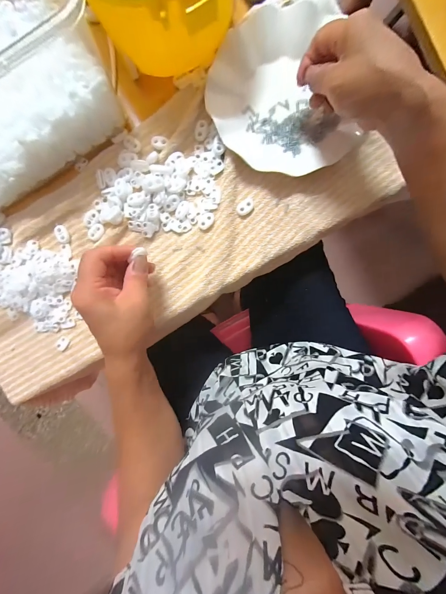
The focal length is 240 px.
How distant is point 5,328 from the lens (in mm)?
319

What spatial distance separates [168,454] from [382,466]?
0.230 meters

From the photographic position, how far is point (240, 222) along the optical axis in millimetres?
303

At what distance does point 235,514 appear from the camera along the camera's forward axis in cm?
17.0

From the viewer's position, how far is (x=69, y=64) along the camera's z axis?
0.239 metres

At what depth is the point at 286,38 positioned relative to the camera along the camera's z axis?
0.282 metres

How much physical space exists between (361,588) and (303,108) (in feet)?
1.352

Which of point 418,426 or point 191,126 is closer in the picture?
point 418,426

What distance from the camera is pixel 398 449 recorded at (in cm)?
16.2

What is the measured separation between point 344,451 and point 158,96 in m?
0.435

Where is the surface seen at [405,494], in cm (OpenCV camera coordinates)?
(10.4, 11.2, 13.8)

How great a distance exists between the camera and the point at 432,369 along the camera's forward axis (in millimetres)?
224

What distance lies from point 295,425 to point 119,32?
1.380 feet

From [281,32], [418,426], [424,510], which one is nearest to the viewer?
[424,510]

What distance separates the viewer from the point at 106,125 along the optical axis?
281mm

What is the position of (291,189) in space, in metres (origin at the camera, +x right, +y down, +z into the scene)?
(0.085, -0.134, 0.302)

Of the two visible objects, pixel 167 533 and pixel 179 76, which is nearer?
pixel 167 533

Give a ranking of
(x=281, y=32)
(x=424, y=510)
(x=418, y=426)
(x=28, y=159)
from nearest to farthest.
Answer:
(x=424, y=510), (x=418, y=426), (x=28, y=159), (x=281, y=32)

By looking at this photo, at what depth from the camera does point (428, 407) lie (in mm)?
222

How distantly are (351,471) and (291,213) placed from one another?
0.854ft

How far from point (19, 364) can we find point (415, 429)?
431 millimetres

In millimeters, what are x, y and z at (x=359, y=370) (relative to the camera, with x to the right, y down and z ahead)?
(170, 91, 301)

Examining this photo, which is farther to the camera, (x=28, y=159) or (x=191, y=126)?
(x=191, y=126)
